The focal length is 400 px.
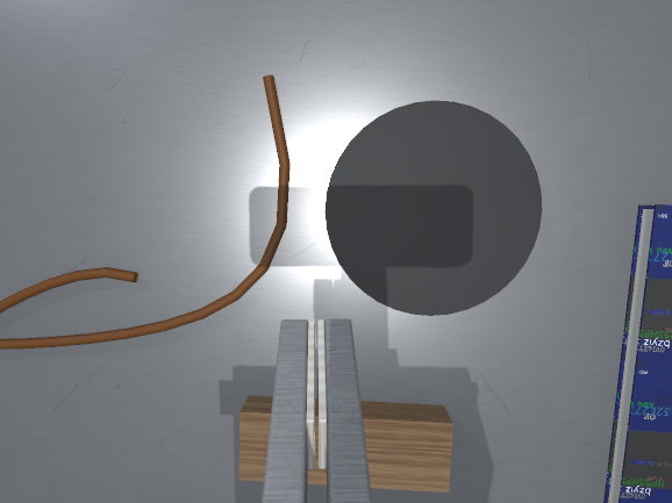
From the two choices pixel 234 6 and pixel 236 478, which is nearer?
pixel 234 6

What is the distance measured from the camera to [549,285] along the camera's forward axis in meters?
0.192

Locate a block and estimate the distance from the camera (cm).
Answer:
(391, 440), 18.3 cm

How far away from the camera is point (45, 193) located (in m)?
0.192

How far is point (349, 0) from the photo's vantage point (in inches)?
7.14

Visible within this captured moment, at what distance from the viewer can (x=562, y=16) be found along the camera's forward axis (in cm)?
18.1

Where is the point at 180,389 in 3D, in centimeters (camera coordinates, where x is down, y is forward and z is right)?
(7.0, 20.1, -7.9)

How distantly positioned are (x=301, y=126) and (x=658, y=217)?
0.162 meters

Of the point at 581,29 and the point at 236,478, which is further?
the point at 236,478

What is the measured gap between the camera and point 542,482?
0.661ft

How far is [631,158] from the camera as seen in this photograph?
0.610 feet

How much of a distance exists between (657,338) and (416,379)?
0.351 feet

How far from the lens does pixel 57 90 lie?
187mm

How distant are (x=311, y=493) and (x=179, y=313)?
113mm

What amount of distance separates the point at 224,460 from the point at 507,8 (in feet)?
0.833

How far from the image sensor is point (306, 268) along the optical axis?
19.3cm

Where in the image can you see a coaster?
(433, 208)

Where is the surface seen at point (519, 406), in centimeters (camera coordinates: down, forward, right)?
(7.5, 19.8, 8.9)
